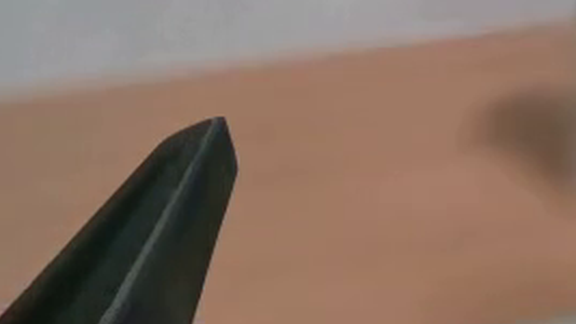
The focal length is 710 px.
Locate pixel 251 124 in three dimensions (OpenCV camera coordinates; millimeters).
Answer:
(-39, -45, 876)

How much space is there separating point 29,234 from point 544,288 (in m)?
0.488

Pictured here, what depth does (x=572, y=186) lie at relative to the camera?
0.652m

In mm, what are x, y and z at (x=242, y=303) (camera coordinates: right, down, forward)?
(-33, 115, 592)

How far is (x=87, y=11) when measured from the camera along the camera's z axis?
103.2cm

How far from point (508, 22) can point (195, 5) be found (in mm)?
465

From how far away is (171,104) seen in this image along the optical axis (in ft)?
3.122

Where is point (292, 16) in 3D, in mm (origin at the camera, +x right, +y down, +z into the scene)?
(11, -211, 1043)

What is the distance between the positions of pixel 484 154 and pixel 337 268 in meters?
0.229

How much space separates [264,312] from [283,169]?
219 millimetres

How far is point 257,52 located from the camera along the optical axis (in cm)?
107.2

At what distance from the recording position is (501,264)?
57.6 cm

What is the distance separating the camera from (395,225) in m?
0.650

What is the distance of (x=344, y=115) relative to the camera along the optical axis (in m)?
0.859

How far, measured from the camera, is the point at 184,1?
3.369 feet

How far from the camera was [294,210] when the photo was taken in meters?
0.698
